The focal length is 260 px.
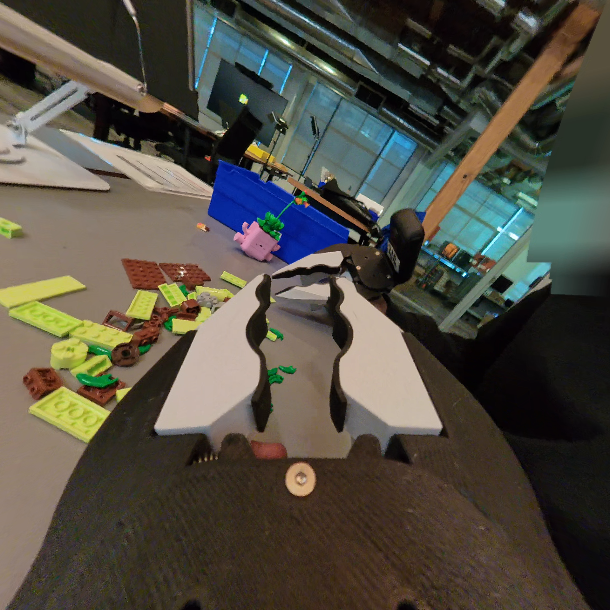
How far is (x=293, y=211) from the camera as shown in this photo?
0.47 metres

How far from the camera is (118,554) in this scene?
0.04 metres

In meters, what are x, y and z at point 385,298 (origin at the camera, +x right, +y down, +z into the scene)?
(0.124, -0.010, 0.394)

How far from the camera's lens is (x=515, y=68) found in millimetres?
2928

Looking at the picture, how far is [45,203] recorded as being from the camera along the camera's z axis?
0.27m

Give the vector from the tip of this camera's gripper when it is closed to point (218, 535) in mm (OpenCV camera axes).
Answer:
(-15, 53, -110)

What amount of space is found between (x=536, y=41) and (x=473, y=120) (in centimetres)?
93.0

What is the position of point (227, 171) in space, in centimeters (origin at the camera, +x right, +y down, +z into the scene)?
(-14.3, -24.5, 46.9)

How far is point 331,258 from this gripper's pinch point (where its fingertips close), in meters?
0.20

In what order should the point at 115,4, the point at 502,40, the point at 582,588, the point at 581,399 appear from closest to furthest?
the point at 582,588, the point at 581,399, the point at 115,4, the point at 502,40

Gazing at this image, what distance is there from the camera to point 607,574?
0.16 meters

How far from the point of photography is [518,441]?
23.9 cm

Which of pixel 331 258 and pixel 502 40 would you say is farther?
pixel 502 40

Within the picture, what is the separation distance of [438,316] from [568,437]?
15.473ft

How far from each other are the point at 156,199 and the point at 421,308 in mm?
4623

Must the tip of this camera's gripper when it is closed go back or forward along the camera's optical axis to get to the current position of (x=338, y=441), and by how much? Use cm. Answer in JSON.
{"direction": "forward", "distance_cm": 5.8}

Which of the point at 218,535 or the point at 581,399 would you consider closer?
the point at 218,535

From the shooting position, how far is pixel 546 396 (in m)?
0.24

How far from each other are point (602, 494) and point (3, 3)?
57.4cm

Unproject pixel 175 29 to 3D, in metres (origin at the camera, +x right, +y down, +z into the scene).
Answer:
(-0.184, -0.393, 0.365)

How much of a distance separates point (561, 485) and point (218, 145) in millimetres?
2396

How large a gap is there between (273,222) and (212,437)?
1.298 feet

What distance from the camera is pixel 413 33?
3.51m

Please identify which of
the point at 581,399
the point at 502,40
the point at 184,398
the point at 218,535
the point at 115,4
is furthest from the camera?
the point at 502,40

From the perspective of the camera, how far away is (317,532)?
0.04 meters

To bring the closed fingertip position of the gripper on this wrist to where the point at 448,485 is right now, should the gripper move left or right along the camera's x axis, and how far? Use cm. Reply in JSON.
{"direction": "right", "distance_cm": 3.0}

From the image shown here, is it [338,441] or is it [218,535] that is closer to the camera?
[218,535]
